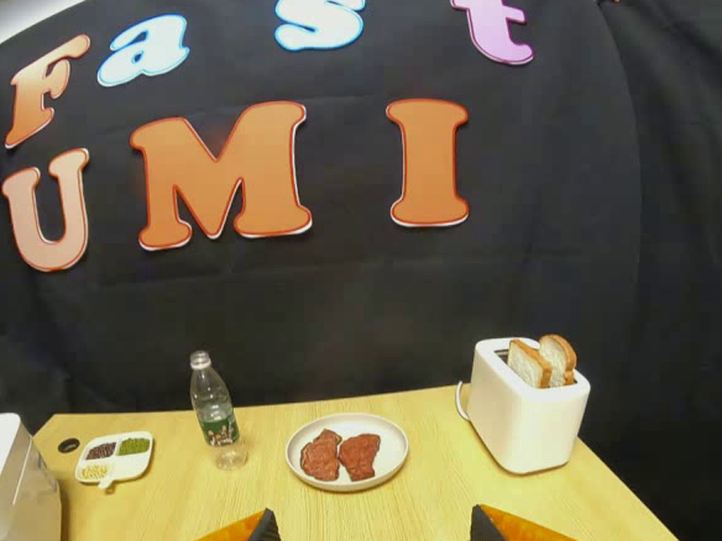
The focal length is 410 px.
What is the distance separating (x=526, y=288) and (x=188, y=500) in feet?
2.68

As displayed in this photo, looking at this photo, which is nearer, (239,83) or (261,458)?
(261,458)

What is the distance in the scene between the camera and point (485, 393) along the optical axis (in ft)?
1.87

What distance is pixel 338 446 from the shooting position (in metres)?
0.60

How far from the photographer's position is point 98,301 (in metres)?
0.77

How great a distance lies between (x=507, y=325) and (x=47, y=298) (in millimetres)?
1119

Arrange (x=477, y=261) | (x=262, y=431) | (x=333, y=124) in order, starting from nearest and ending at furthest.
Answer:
(x=262, y=431) < (x=333, y=124) < (x=477, y=261)

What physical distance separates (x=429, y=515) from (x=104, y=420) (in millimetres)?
781

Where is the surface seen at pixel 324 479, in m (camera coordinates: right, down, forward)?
(-0.056, 0.346, 0.502)

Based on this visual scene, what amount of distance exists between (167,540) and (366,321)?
604 mm

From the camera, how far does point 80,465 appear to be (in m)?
0.52

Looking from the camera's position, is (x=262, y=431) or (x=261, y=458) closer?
(x=261, y=458)

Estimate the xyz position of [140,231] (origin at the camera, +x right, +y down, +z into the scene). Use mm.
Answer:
(-467, -115, 751)

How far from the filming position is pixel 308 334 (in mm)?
820

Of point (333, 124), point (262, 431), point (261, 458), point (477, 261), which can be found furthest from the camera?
point (477, 261)

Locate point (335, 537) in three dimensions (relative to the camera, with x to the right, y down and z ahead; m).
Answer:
(-0.034, 0.373, 0.385)

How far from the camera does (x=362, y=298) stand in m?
0.81

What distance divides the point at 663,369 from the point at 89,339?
1.38 metres

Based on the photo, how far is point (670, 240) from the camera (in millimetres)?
717

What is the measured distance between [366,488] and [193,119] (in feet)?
2.75

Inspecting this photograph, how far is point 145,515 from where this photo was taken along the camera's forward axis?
418mm

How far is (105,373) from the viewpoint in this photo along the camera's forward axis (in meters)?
0.80
